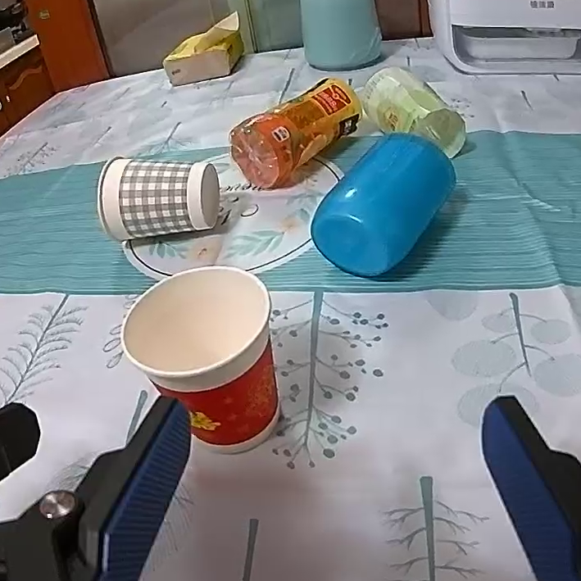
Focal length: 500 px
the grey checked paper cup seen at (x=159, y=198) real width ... 6.0 cm
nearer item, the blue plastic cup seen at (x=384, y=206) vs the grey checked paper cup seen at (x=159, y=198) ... the blue plastic cup
